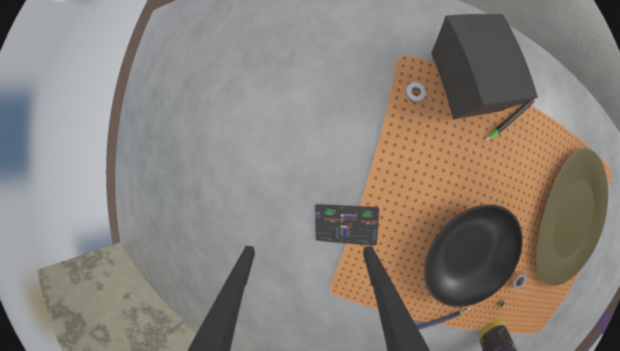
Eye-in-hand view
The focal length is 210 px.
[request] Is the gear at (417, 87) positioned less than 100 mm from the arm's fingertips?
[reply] no
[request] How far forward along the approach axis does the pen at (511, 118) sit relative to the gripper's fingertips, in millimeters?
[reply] around 62 mm
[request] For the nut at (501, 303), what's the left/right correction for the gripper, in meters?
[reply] right by 0.309 m
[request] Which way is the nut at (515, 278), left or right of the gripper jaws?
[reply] right
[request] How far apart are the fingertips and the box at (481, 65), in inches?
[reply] around 8.5 in
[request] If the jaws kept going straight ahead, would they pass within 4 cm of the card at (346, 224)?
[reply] no
